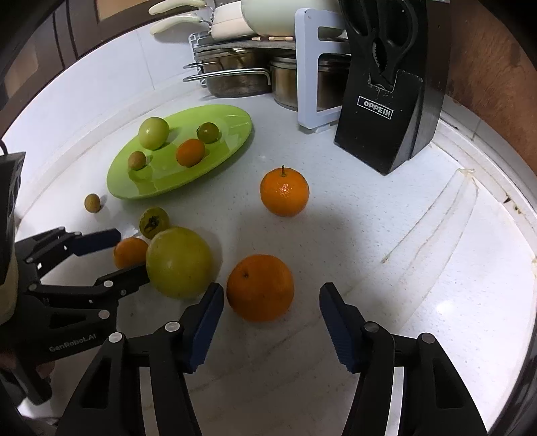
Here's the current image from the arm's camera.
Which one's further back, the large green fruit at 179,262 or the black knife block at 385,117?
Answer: The black knife block
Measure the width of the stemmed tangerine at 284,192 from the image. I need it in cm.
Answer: 4.1 cm
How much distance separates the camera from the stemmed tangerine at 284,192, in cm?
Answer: 15.7 cm
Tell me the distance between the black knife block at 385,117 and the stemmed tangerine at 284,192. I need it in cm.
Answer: 13.3 cm
